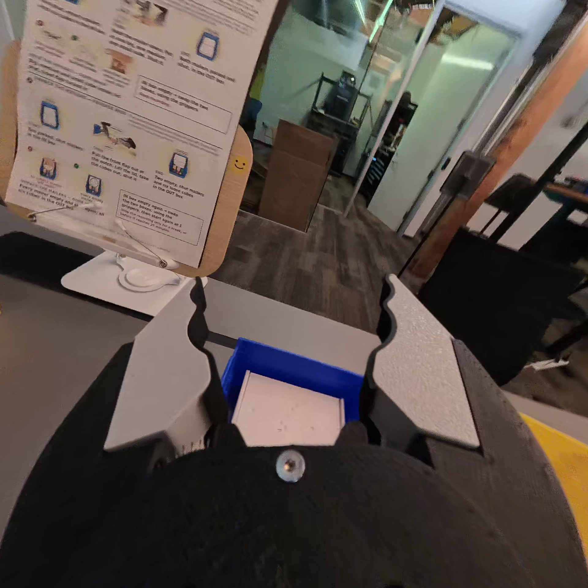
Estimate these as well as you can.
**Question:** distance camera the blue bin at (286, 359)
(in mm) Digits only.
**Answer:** 369

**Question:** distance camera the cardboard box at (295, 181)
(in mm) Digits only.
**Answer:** 2530

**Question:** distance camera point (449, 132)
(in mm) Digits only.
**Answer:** 3275

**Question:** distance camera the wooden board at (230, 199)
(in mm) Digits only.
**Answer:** 366

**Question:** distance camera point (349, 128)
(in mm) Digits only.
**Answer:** 4773

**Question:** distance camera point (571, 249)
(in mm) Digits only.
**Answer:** 1978

